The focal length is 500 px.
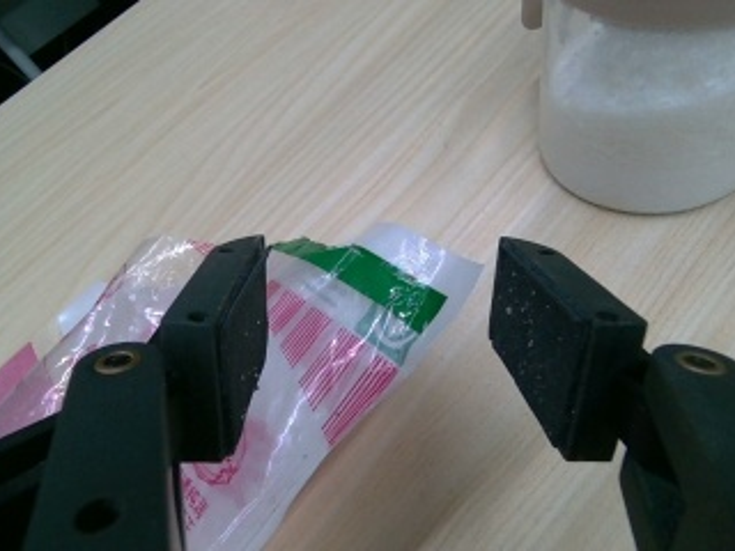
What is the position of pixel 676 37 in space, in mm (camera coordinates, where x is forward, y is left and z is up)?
(132, -80, 62)

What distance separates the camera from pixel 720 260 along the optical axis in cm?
17.1

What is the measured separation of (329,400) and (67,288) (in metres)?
0.18

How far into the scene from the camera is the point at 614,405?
0.259 feet

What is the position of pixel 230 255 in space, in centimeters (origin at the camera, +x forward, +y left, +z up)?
(9.7, 2.7, 0.4)

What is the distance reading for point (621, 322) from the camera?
0.07 m

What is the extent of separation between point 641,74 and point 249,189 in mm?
174

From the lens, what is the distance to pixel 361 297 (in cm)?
13.9

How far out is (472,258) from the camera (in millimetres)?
195

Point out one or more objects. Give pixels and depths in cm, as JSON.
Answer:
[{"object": "bag", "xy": [322, 345], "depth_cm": 13.7}]

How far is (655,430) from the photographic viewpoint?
0.07m

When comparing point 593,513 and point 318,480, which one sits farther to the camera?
point 318,480

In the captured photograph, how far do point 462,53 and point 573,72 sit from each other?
4.48 inches

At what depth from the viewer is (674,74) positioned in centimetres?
14.1

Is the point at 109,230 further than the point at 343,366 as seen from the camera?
Yes

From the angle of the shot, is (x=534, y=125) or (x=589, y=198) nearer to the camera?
(x=589, y=198)

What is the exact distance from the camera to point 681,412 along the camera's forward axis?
6.2 cm

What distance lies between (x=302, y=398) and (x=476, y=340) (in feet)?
0.24
